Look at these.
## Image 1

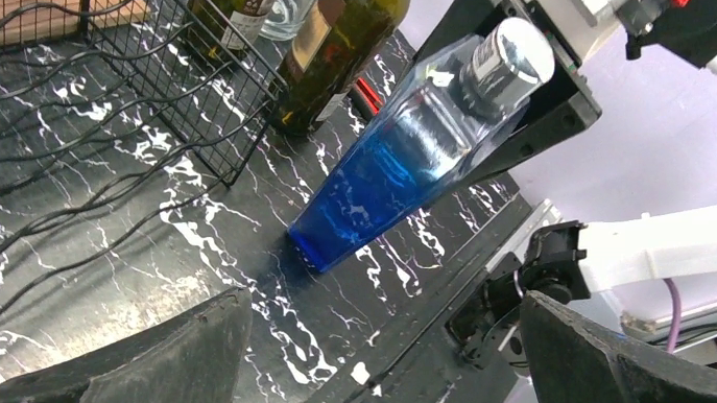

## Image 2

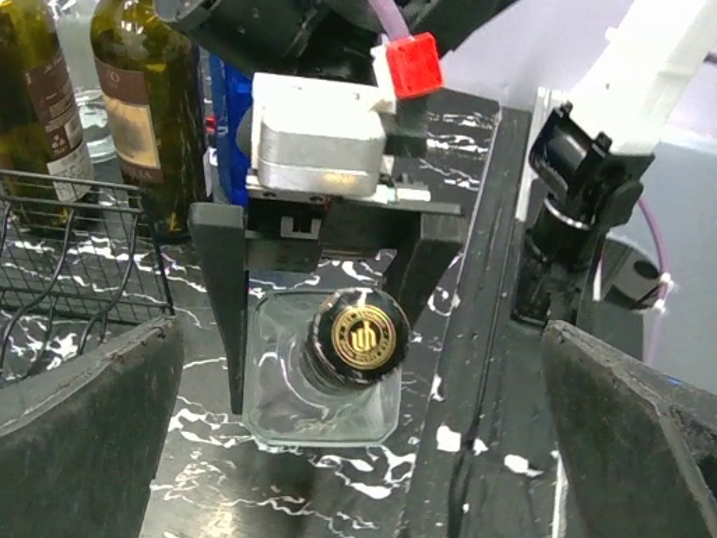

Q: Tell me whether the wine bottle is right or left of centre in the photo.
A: left
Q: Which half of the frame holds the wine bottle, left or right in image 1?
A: left
